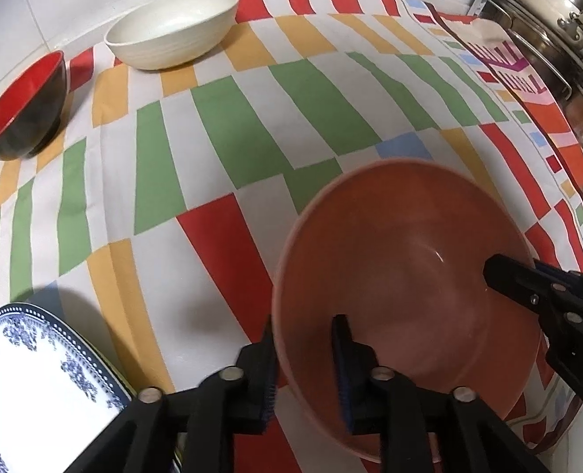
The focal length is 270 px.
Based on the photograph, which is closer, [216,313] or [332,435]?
[332,435]

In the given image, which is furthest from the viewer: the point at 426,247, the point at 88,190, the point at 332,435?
the point at 88,190

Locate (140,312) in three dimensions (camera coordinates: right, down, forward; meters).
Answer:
(-0.083, 0.040, 0.127)

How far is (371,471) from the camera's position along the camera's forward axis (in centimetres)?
10.3

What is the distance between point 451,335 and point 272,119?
0.18 metres

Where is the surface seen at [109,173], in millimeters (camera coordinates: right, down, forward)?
(-130, -46, 158)

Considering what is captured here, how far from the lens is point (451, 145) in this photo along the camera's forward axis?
0.611 ft

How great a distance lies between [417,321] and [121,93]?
294 millimetres

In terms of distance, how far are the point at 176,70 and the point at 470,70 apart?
0.35 meters

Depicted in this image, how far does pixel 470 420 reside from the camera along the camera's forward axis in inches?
1.81

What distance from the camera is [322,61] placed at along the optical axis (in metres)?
0.21

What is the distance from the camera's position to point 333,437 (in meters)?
0.07

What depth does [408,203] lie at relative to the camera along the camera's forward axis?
0.12m

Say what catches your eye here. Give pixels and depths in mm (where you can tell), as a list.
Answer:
- striped cloth (239, 131): 175 mm
- red bowl (22, 108)
- cream bowl (173, 29)
- pink bowl (403, 272): 132 mm
- blue-and-white plate (40, 400)

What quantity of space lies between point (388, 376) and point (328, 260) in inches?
2.38

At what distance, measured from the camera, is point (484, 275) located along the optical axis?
4.49 inches

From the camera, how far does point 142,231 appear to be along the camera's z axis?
0.14 meters

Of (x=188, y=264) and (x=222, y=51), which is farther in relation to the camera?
(x=222, y=51)
